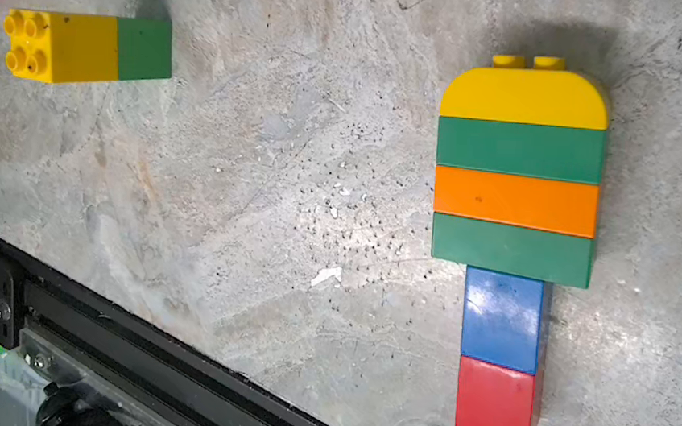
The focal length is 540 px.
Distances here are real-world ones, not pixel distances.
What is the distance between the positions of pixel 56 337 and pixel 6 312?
0.05 m

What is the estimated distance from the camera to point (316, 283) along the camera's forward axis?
309 mm

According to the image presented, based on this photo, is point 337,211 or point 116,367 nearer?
point 337,211

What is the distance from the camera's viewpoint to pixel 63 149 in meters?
0.39

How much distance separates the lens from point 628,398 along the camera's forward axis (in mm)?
240

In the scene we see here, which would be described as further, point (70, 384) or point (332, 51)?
point (70, 384)

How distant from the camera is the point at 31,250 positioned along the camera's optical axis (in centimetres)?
43.6

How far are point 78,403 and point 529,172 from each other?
1.263ft

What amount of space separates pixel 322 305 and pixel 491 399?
0.351ft

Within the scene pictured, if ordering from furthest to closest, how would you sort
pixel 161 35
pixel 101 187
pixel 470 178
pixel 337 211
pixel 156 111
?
pixel 101 187
pixel 156 111
pixel 161 35
pixel 337 211
pixel 470 178

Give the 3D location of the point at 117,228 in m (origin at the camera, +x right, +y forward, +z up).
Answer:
(-0.154, 0.382, -0.009)

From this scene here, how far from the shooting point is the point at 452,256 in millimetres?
232

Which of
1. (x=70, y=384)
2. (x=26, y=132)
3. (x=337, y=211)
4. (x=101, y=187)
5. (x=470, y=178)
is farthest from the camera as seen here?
(x=70, y=384)

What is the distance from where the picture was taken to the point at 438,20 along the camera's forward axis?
9.62 inches

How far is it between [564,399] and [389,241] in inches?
4.15

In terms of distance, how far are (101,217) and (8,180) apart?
0.11m

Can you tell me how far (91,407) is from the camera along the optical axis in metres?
0.43

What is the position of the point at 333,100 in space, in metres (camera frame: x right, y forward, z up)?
(-0.003, 0.279, 0.055)

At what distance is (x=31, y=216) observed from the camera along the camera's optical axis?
426mm

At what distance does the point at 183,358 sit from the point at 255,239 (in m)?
0.11

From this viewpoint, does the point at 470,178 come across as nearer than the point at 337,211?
Yes

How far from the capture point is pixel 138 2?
329 mm

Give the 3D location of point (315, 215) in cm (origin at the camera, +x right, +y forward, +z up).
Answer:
(-1.4, 30.0, 0.0)
